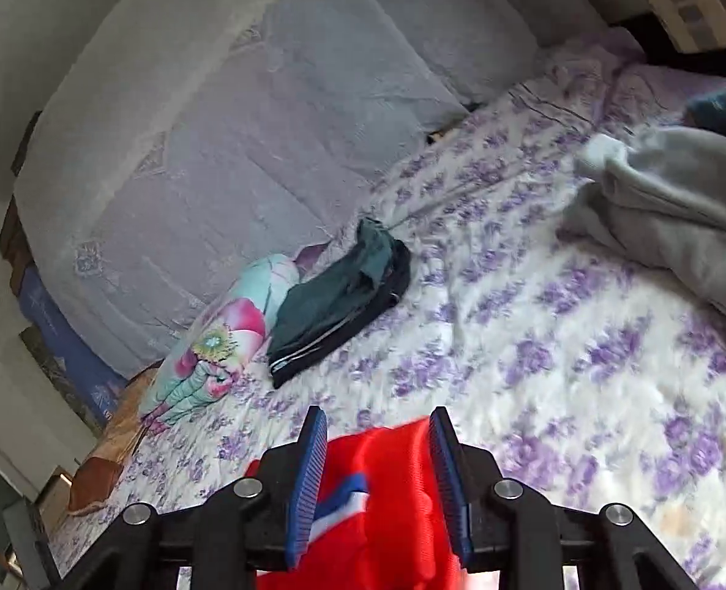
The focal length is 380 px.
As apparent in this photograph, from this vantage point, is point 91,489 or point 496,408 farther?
point 91,489

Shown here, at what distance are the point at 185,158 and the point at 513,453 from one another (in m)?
1.046

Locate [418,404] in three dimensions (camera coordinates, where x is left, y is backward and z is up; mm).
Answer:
(-47, -311, -94)

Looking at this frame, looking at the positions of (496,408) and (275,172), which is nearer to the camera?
(496,408)

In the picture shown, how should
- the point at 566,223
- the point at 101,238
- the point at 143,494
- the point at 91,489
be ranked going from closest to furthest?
the point at 566,223
the point at 143,494
the point at 91,489
the point at 101,238

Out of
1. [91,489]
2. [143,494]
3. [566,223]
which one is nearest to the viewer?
[566,223]

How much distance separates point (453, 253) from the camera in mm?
534

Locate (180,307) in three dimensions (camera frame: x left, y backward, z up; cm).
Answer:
(59.9, -113.6, -3.3)

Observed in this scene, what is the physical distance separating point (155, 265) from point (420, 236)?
84.8 cm

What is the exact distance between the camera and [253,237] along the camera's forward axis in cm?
100.9

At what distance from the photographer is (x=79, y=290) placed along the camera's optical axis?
1101mm

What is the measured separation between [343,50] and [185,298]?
0.864 meters

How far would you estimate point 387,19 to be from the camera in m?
0.667

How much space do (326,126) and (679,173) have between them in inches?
30.06

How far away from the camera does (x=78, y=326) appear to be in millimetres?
1163

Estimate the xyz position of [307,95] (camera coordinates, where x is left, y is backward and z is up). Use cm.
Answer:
(13.3, -79.9, 47.2)

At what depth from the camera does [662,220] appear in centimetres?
21.3

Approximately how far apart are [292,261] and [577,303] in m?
0.841

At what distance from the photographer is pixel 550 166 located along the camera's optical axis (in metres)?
0.533

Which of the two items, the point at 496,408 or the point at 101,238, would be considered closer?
the point at 496,408

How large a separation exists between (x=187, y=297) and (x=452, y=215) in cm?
87.5

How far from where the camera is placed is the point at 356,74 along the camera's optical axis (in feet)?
2.432

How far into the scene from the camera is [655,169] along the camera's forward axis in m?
0.229
